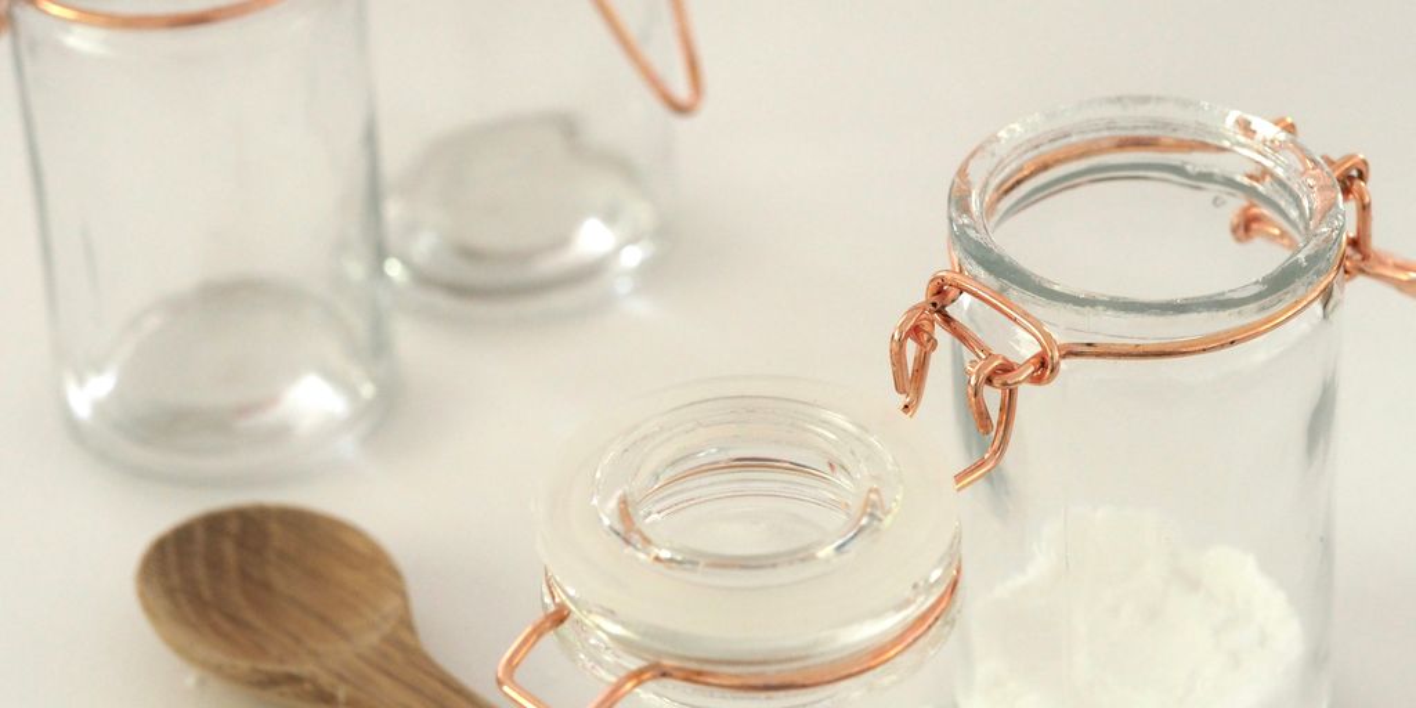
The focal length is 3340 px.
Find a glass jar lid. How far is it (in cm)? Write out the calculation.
Position in the image: (748, 528)
Edge pixels: (541, 548), (954, 509)
Size in the image = sqrt((954 - 541)^2 + (548 - 509)^2) = 415 px
Real size ≈ 4.5 cm
Depth = focal length * real size / size in the image = 3340 * 4.5 / 415 = 36.2 cm
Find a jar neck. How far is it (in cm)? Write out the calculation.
Position in the image: (1148, 161)
Edge pixels: (950, 209), (1344, 220)
Size in the image = sqrt((1344 - 950)^2 + (220 - 209)^2) = 394 px
Real size ≈ 4.7 cm
Depth = focal length * real size / size in the image = 3340 * 4.7 / 394 = 39.8 cm
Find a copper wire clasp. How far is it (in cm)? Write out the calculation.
Position in the image: (978, 367)
Edge pixels: (929, 282), (1011, 437)
Size in the image = sqrt((1011 - 929)^2 + (437 - 282)^2) = 175 px
Real size ≈ 2.0 cm
Depth = focal length * real size / size in the image = 3340 * 2.0 / 175 = 38.2 cm
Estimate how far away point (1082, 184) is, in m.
0.41
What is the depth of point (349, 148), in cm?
50.9
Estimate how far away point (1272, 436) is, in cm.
39.3
